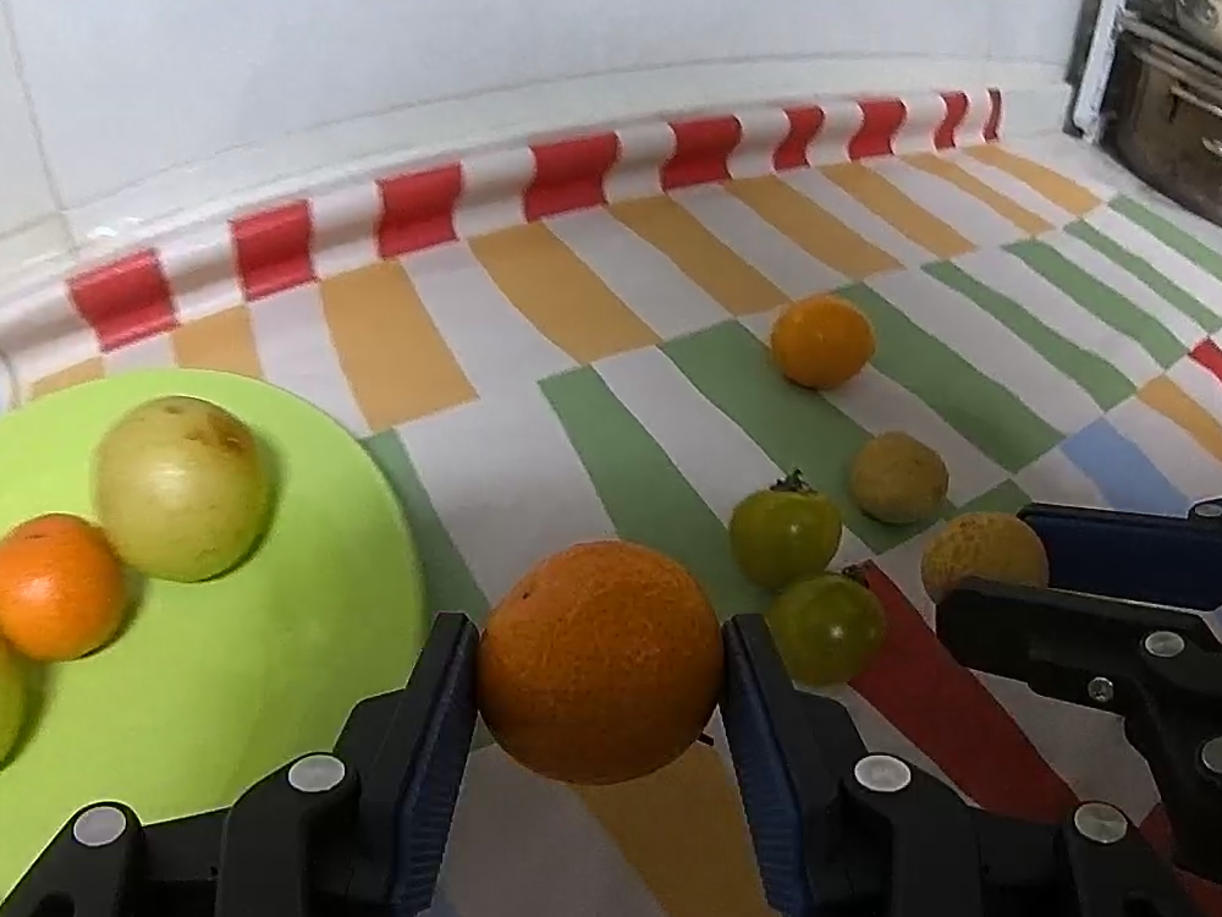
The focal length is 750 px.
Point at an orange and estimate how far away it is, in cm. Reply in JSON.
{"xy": [821, 342], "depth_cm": 24.5}
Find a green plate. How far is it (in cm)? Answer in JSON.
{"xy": [216, 713], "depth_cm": 16.0}
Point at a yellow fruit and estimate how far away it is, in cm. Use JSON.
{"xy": [901, 477], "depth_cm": 20.2}
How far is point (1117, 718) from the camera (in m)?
0.160
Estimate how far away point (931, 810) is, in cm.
7.0
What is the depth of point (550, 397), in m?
0.253
